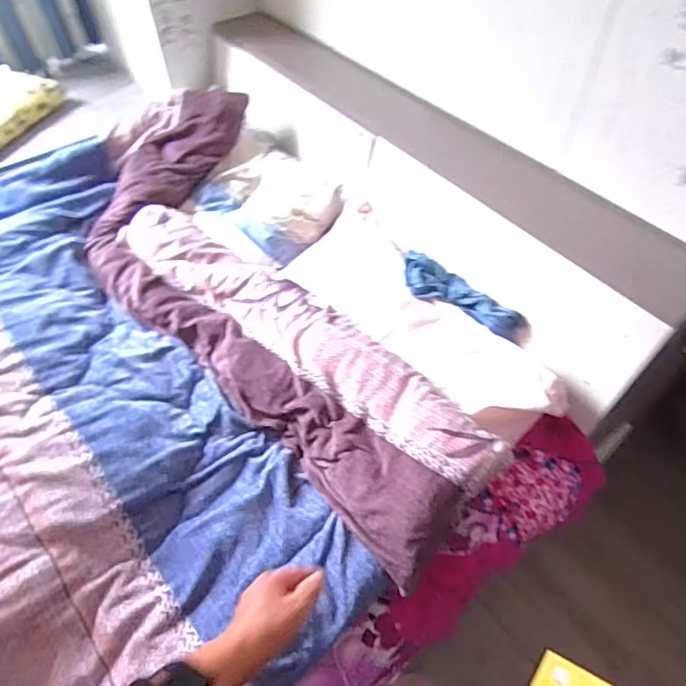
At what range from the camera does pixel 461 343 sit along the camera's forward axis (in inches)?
42.36

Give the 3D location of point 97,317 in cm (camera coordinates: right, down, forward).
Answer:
(-55.9, -5.9, 119.5)

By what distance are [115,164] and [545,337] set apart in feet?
4.013

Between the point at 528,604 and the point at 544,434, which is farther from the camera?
the point at 528,604

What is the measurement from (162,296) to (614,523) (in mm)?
1283

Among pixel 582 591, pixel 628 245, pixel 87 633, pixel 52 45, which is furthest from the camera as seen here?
pixel 52 45

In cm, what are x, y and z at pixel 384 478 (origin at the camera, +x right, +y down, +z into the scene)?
(6.8, 22.3, 86.5)

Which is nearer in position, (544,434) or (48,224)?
(544,434)

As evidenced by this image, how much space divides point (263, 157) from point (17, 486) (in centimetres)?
98.8

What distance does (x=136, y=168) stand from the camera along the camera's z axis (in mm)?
1390

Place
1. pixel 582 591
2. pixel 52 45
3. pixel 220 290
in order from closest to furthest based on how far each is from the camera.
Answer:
pixel 220 290, pixel 582 591, pixel 52 45

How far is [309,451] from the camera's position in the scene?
985 millimetres

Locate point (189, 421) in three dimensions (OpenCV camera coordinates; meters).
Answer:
(-0.300, 0.153, 1.027)

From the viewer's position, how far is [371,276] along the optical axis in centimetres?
119.9

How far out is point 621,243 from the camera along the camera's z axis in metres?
0.892

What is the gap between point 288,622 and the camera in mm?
505

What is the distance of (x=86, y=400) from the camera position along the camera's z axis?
99.6 centimetres

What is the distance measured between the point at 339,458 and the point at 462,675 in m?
0.683

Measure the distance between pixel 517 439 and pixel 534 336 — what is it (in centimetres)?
20.7

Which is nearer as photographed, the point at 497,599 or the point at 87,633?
the point at 87,633

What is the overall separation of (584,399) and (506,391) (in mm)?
157

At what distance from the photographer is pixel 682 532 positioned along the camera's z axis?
1364mm

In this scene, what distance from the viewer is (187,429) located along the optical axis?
39.74 inches
